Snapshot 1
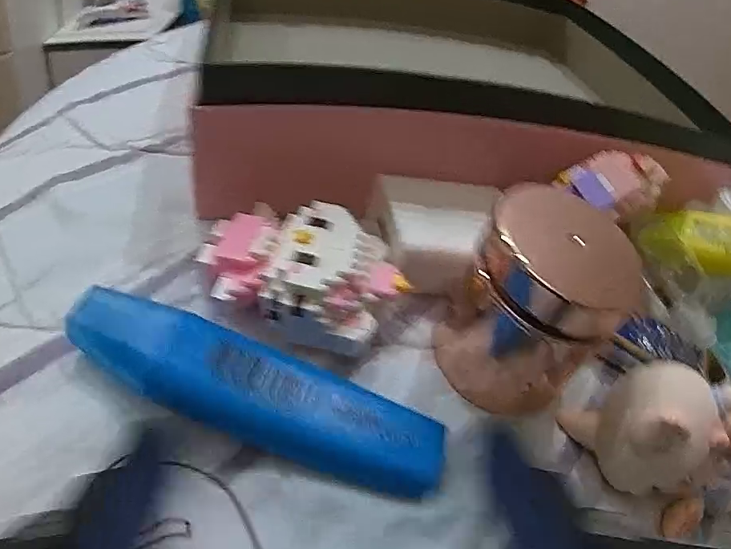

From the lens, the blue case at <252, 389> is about 109mm away.
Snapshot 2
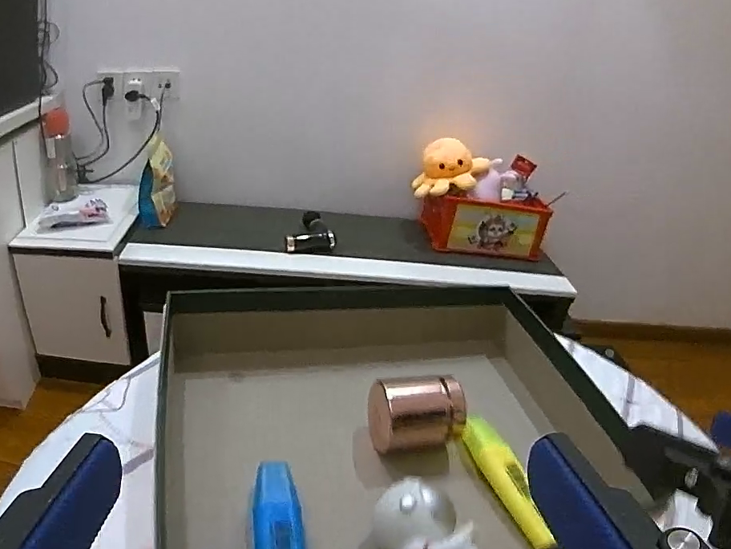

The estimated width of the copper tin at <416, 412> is 61mm.
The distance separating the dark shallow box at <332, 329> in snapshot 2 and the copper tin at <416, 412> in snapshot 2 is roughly 114mm.
